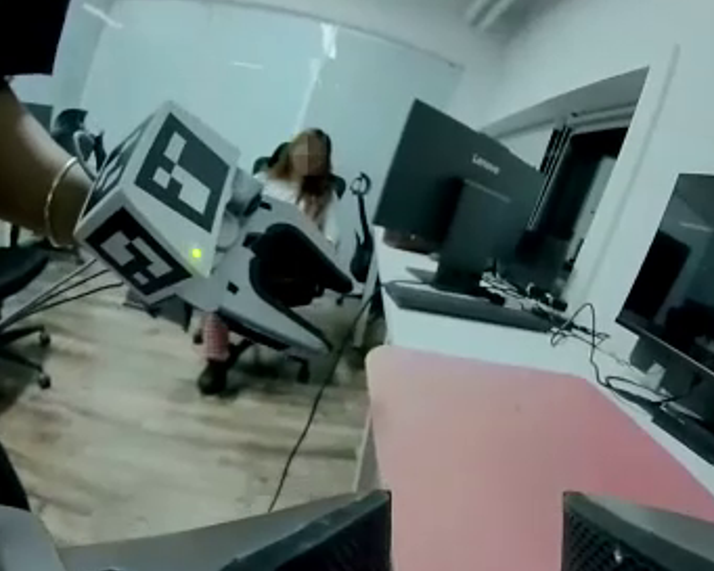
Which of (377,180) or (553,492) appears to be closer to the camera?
(553,492)

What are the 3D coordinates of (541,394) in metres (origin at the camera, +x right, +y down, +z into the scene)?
(0.248, 0.148, 0.365)

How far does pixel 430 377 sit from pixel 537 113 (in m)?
2.065

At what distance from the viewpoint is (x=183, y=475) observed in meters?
0.956

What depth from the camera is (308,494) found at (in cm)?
96.2

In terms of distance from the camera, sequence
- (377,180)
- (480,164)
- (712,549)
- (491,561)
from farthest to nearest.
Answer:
(377,180)
(480,164)
(491,561)
(712,549)

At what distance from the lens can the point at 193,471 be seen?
982 mm

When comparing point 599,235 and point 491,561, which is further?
point 599,235

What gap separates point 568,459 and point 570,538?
0.255 meters

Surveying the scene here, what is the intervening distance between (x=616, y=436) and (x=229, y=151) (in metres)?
0.499

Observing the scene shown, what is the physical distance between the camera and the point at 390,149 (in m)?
2.917

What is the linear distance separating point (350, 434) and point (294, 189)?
1169 millimetres

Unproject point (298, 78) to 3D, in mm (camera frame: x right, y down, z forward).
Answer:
(-598, -1803, 2734)

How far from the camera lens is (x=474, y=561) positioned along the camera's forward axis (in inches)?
5.57

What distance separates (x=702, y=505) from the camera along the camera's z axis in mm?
153

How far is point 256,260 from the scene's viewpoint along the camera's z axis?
245 millimetres

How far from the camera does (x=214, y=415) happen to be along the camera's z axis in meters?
1.273

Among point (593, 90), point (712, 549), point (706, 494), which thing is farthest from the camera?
point (593, 90)

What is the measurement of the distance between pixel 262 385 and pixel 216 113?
2509mm

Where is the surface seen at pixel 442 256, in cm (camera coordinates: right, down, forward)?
(22.3, -8.2, 83.1)

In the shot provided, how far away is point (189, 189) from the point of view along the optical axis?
0.180 meters

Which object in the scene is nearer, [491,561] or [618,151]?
[491,561]
